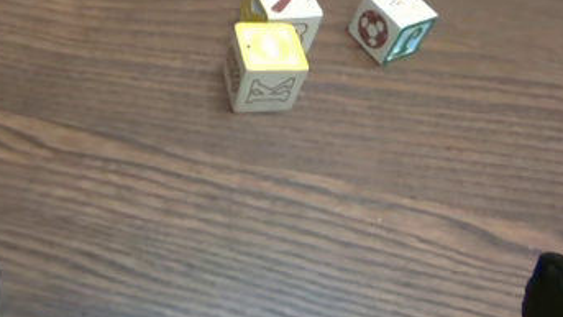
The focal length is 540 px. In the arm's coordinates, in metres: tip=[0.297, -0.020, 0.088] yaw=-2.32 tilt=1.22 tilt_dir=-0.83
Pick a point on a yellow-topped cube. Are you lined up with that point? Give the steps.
Yellow-topped cube: pixel (268, 64)
Going straight down, the gripper lands: below the picture
Gap right in the picture ~ 0.027 m
Gap up in the picture ~ 0.130 m
Picture right, in the arm's axes = (cos(yaw), sin(yaw)) = (cos(-2.32), sin(-2.32)) = (-0.681, -0.732)
Picture up, in the arm's axes = (-sin(yaw), cos(yaw)) = (0.732, -0.681)
Move = gap right * picture right + gap up * picture up = 0.027 * (-0.681, -0.732) + 0.130 * (0.732, -0.681) = (0.077, -0.108) m
Target = tip + move = (0.297, -0.020) + (0.077, -0.108) = (0.374, -0.128) m
Length of the move = sqrt(0.077**2 + (-0.108)**2) = 0.133 m
Lined up (within 0.02 m)? 0.133 >= 0.02, so no
